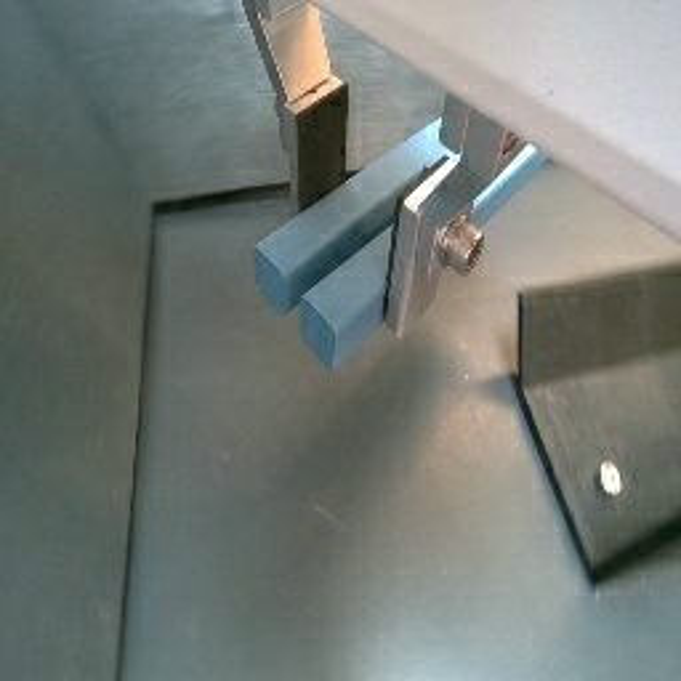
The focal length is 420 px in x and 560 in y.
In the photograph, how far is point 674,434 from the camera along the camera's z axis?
216 millimetres

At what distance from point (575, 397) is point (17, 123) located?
319 millimetres

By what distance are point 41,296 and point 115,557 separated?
9.8 cm

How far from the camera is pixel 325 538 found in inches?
7.76

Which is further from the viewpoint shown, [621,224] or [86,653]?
[621,224]

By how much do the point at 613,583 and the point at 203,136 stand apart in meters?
0.302

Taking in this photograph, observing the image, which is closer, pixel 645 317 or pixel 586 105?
pixel 586 105

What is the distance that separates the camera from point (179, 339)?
0.805ft

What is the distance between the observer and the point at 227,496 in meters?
0.205

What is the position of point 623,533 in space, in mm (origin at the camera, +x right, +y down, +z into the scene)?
(137, 67, 193)

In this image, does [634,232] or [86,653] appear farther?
[634,232]

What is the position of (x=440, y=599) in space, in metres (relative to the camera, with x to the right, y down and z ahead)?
(0.048, 0.087, 0.186)

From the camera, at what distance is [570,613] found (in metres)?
0.185

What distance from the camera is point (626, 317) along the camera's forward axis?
9.02 inches

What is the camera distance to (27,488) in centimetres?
16.3

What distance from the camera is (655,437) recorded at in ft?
0.705

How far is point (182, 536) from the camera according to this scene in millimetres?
196

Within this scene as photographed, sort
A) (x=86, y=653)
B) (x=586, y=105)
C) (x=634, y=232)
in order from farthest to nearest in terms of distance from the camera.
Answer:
1. (x=634, y=232)
2. (x=86, y=653)
3. (x=586, y=105)

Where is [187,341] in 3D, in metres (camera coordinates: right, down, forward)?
(-0.085, -0.001, 0.244)

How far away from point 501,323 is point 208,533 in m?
0.189

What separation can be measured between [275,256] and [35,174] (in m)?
0.166

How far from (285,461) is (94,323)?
0.369 ft

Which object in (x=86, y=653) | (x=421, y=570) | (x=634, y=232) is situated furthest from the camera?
(x=634, y=232)
